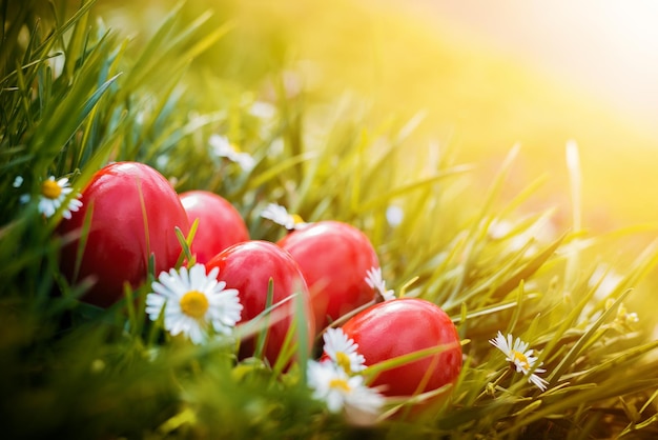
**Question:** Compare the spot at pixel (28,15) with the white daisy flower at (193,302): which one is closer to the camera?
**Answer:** white daisy flower at (193,302)

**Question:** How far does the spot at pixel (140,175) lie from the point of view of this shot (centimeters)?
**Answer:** 33.5

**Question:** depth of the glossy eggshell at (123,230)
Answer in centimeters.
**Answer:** 32.7

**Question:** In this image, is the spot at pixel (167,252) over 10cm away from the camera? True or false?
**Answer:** true

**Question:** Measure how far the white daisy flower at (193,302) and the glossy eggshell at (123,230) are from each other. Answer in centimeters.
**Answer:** 4.2

